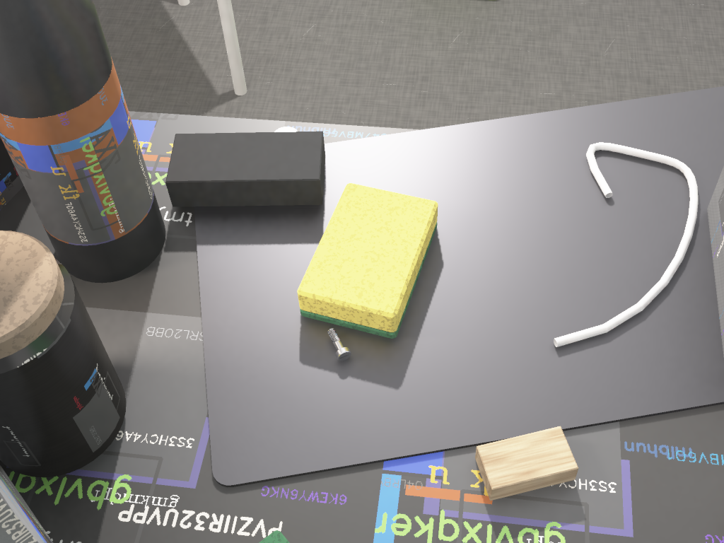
(1) Which is farther away in this picture, the sponge at column 369, row 260 or the block at column 526, row 463? Answer in a sentence.
Solution: The more distant is the sponge.
(2) When you look at this picture and think about how far things are from the camera, which would you say is nearer, point column 692, row 107 or point column 37, row 195? Answer in a sentence.
Solution: The closer one is point column 37, row 195.
(3) Estimate how far from the lens the box at column 247, row 169 is. I need it in inches. Tell me briefly.
Solution: Close to 25.3 in.
(4) How far off is the bolt at column 340, row 348 from whoever took this picture? I need it in inches. Answer in a sentence.
Solution: I'd estimate 22.4 in.
(5) Is distance camera to point column 63, row 44 smaller than 37 in? Return a boolean.
Solution: true
(6) which is nearer, point column 609, row 447 or point column 426, row 119
Answer in a sentence.
Solution: Point column 609, row 447 sits closer.
(7) quick q: point column 667, row 90 under 60 in from the cam? Return a boolean.
Solution: false
